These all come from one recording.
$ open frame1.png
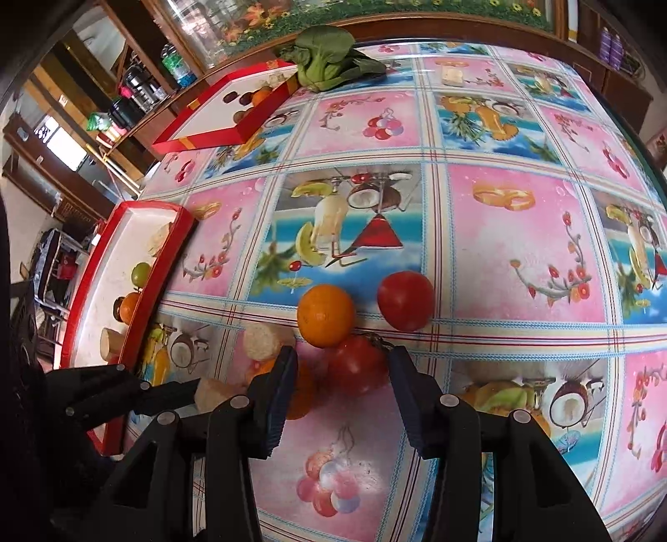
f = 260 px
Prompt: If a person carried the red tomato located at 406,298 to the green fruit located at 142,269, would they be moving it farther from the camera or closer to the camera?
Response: Farther

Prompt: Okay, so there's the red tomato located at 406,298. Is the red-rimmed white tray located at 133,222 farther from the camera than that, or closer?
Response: Farther

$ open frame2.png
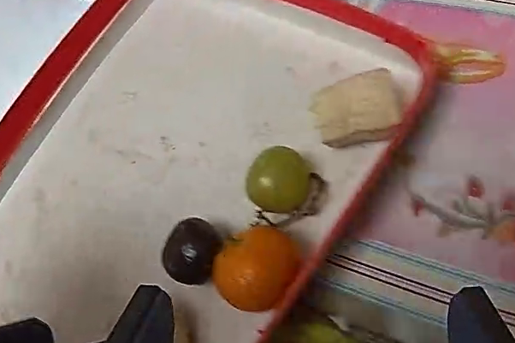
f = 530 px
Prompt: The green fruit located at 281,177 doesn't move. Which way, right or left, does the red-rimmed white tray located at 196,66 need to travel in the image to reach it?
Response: Right

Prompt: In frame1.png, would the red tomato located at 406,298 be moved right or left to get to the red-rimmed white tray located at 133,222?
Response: Left

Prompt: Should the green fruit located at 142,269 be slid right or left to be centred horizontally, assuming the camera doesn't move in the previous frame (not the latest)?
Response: Right

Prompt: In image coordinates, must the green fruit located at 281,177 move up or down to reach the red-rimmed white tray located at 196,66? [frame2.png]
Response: Up

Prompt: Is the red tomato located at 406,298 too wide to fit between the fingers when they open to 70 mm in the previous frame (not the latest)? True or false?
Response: False

